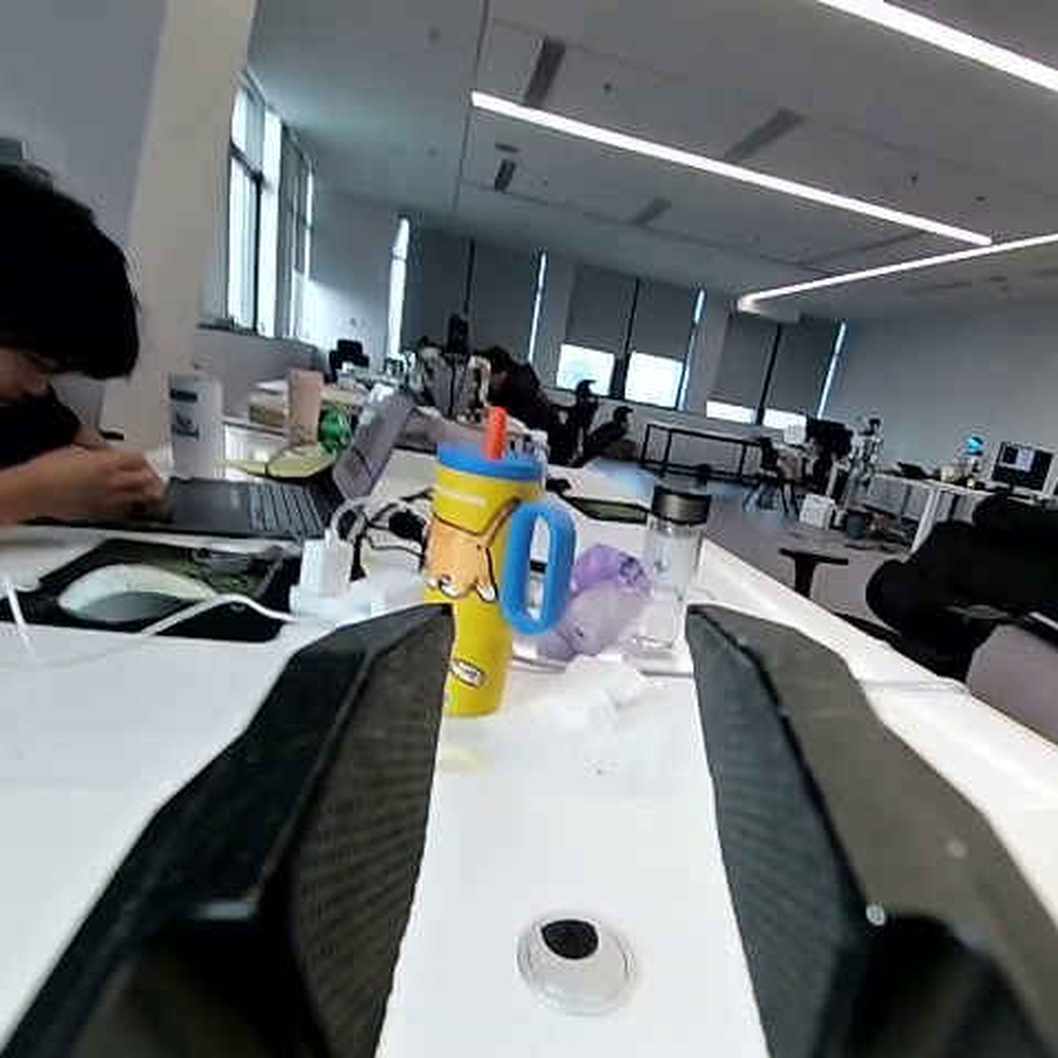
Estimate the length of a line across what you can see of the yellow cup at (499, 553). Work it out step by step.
Physical size ~ 21.2 cm
Opposite edges: (480, 713), (512, 455)
Size in the image = sqrt((512 - 480)**2 + (713 - 455)**2) = 260 px
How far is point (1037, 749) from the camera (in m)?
0.668
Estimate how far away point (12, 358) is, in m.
0.721
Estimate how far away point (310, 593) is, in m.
0.670
